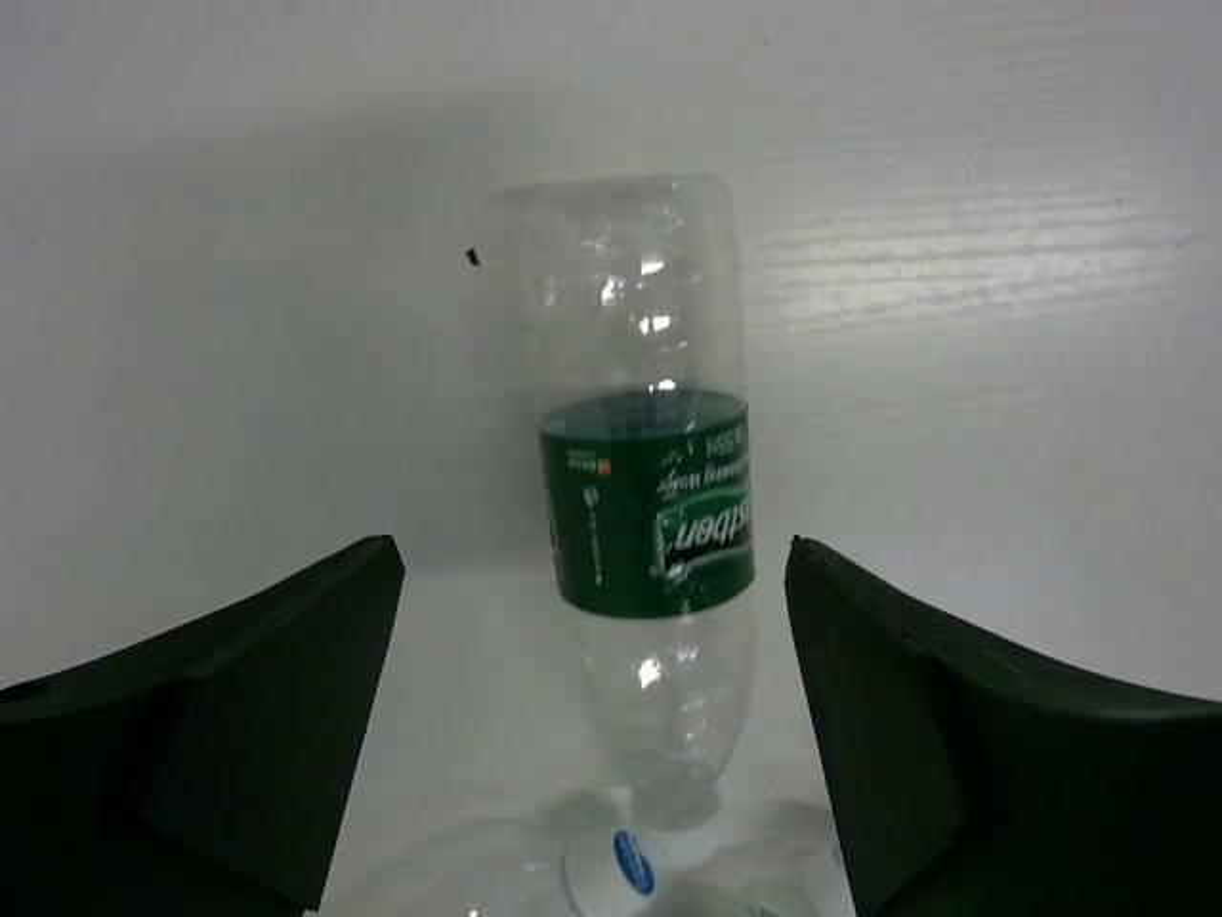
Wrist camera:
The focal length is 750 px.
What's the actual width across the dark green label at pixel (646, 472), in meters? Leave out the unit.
0.058
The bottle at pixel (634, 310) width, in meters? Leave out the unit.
0.059
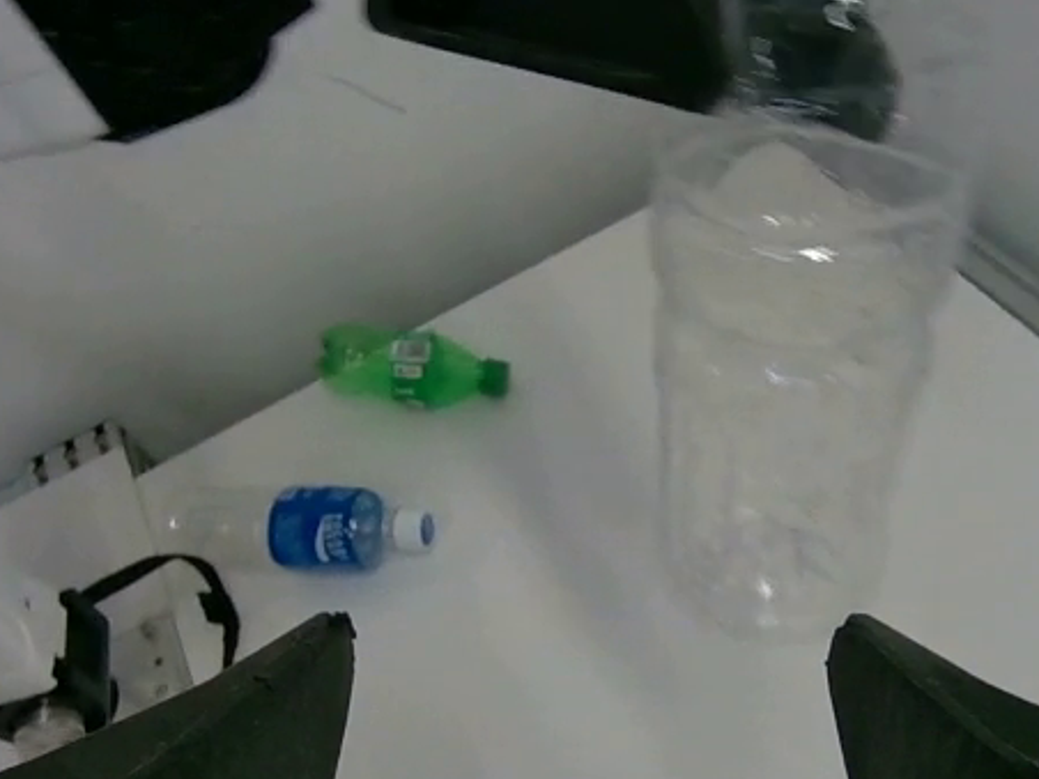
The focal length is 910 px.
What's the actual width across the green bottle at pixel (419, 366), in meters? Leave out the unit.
0.063
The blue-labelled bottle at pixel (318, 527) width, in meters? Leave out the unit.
0.060
